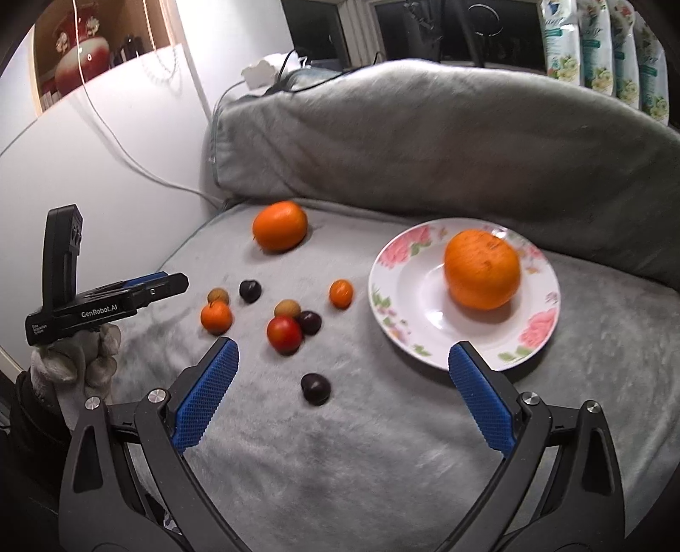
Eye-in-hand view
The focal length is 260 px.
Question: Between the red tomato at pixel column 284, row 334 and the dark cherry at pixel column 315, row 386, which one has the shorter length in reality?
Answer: The dark cherry

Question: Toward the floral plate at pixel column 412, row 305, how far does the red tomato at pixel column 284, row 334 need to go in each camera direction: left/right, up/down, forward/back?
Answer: Right by 0.114 meters / up by 0.024 meters / forward by 0.010 meters

